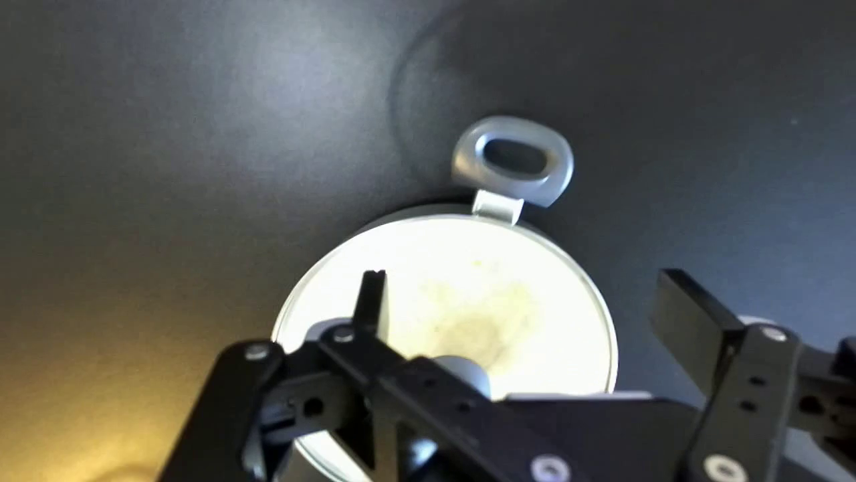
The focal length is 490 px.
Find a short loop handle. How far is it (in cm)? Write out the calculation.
Location: (511, 187)
Edges: (457, 141), (573, 174)
Size in pixels = sqrt((573 - 457)**2 + (174 - 141)**2) = 121 px
True size ~ 8.0 cm
Depth = focal length * true size / size in pixels = 490 * 8.0 / 121 = 32.4 cm
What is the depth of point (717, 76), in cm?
38.0
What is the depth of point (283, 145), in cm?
39.1
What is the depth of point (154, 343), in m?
0.446
